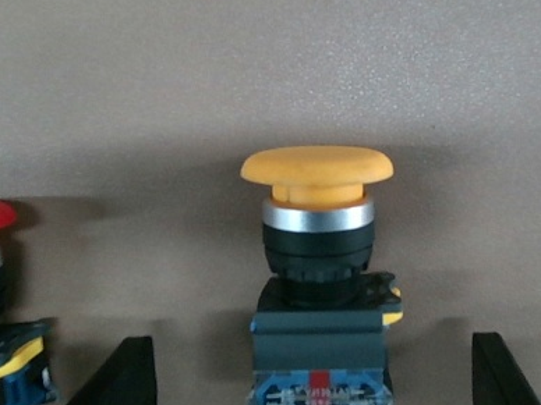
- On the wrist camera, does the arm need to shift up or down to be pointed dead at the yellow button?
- up
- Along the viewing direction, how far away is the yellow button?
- about 14.1 cm
